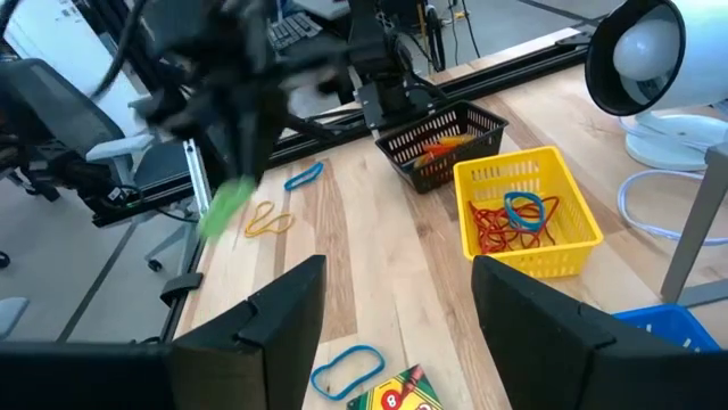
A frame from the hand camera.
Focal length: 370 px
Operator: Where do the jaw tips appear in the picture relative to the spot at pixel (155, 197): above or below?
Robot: In the picture, the jaw tips are below the spot at pixel (155, 197).
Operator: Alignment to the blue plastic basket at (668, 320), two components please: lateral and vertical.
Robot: Translate 19.6 centimetres to the right and 10.4 centimetres down.
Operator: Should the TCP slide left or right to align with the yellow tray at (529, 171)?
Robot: Right!
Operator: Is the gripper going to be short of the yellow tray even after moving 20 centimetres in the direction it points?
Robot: yep
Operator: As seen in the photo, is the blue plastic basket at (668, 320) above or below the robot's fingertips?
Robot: In the photo, the blue plastic basket at (668, 320) is below the robot's fingertips.
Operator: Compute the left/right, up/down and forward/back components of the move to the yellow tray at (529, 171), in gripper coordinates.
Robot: In the end effector's own frame, reaching the yellow tray at (529, 171) takes a move of 18.2 centimetres to the right, 5.8 centimetres down and 32.2 centimetres forward.
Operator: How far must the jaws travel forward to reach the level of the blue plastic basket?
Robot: It's 11.0 centimetres.
